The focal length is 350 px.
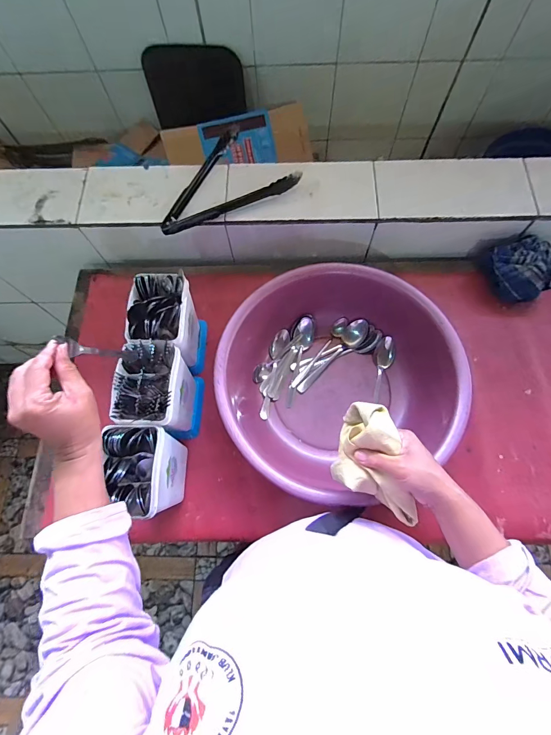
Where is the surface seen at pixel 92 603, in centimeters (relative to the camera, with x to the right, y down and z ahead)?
(-16.1, 20.7, 30.4)

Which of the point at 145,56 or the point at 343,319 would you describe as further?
the point at 145,56

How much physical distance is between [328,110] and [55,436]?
166.9 cm

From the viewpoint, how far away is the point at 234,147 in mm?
1260

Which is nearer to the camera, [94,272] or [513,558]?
[513,558]

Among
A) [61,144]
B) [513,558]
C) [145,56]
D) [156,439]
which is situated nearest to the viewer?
[513,558]

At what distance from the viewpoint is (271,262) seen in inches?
31.27

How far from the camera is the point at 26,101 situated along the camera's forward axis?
1.45 metres

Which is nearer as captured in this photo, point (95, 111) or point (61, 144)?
point (95, 111)

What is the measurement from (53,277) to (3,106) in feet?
3.17

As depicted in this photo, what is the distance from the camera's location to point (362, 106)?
4.741ft

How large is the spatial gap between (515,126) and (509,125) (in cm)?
3.7

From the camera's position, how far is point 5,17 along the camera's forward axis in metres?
1.21

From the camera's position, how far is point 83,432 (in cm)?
33.8

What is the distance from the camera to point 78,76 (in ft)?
4.46

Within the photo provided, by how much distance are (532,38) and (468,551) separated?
5.705ft

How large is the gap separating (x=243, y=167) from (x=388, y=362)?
496 millimetres

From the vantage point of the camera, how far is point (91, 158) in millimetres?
1448

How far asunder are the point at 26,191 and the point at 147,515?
0.73 metres

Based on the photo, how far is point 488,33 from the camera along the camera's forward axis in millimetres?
1212

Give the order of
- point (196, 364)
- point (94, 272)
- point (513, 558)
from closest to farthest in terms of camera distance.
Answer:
point (513, 558) → point (196, 364) → point (94, 272)

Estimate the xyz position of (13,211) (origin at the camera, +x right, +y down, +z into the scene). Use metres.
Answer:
(-0.546, -0.325, 0.721)

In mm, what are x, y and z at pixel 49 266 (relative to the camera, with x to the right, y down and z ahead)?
(-730, -326, 1121)
